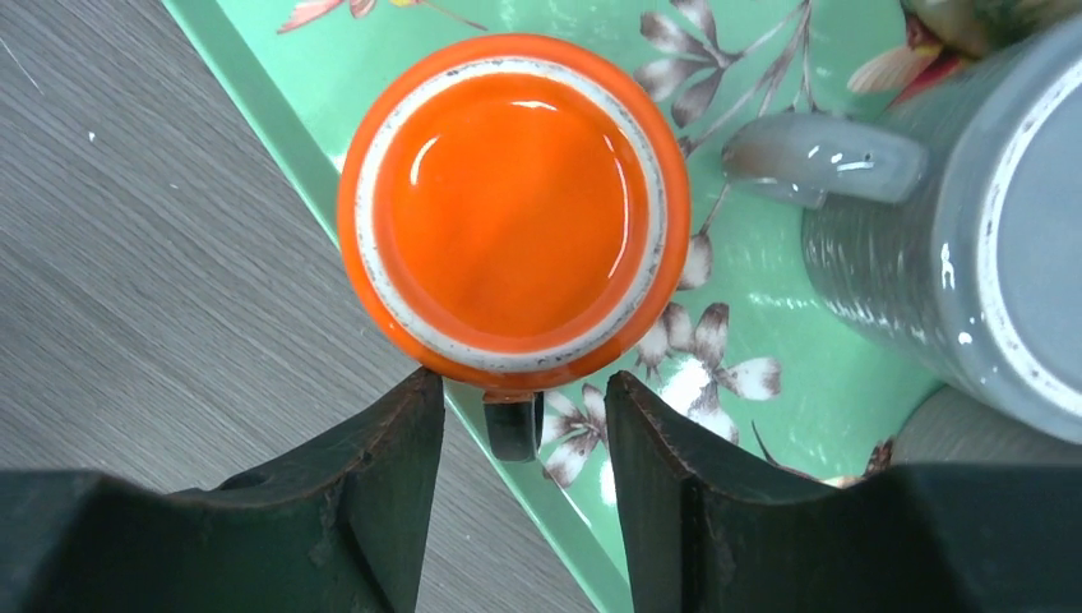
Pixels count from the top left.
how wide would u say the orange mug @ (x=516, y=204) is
Approximately 0.081 m
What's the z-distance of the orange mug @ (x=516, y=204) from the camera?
Approximately 0.135 m
